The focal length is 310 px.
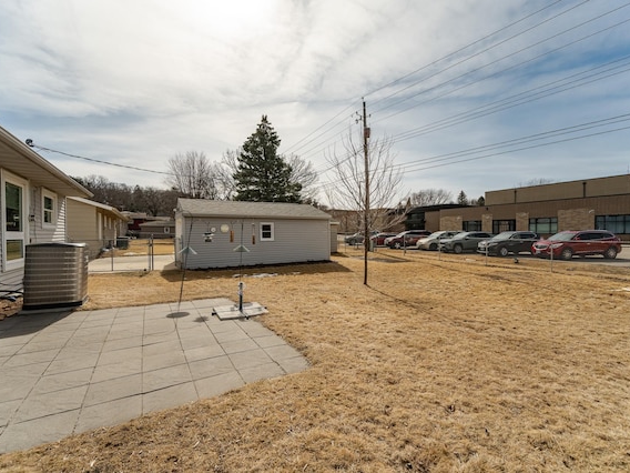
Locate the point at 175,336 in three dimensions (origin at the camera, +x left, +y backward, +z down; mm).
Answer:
(2058, -4620, 1491)

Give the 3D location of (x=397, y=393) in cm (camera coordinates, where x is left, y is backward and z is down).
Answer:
(-82, -300, 155)

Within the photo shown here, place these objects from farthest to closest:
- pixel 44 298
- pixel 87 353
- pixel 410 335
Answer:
pixel 44 298 → pixel 410 335 → pixel 87 353

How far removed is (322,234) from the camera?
15.6 metres

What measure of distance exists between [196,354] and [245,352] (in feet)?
1.99

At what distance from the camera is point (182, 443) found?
7.54ft

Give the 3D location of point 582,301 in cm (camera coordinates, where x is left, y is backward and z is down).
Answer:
(-631, -699, 153)

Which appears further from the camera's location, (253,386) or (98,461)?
(253,386)

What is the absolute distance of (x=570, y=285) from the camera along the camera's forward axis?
853 centimetres

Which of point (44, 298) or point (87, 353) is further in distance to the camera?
point (44, 298)

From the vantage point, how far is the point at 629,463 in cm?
208

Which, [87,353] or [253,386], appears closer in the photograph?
[253,386]

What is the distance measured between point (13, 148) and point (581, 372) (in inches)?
362

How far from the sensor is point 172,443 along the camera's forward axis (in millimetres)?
2303

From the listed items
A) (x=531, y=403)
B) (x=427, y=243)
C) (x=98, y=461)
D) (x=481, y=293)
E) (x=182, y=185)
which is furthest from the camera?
(x=182, y=185)

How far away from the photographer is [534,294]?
7720 millimetres

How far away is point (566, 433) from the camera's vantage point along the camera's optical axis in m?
2.41

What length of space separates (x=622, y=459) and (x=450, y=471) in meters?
1.31

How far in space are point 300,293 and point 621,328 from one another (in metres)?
6.38

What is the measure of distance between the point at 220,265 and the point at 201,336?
9.01 meters

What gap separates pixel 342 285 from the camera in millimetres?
9234

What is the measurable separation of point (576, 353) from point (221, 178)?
3867 cm

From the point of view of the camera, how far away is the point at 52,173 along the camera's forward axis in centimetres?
764
